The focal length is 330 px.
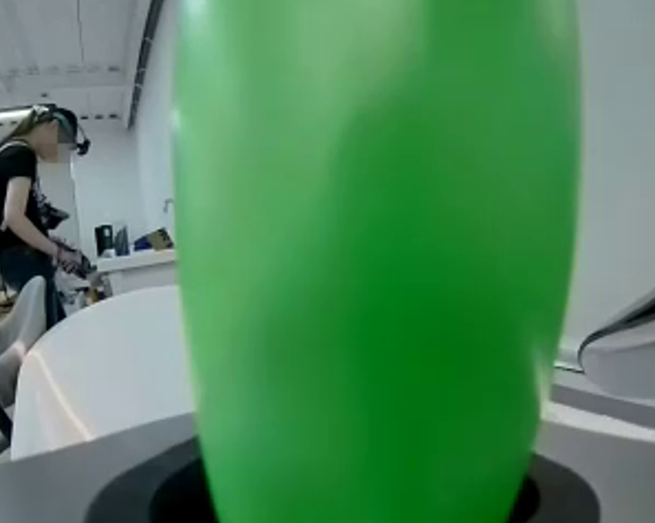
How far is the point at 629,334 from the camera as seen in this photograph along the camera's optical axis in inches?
4.19

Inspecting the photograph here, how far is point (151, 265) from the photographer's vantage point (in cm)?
121.3

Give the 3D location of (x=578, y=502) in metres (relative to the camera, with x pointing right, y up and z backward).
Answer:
(0.047, -0.047, -0.047)

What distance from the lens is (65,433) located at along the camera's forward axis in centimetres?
55.9

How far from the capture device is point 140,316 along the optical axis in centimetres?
90.9

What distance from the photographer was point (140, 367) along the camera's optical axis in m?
0.795

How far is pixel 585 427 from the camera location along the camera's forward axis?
496 millimetres

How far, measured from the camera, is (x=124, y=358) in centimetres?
79.3

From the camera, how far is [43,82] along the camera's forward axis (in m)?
2.549

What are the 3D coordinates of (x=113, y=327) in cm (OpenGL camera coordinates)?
(-60.1, -19.3, -84.4)

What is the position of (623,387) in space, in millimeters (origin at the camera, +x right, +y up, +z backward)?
(127, -57, -112)

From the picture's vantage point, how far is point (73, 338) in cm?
75.6
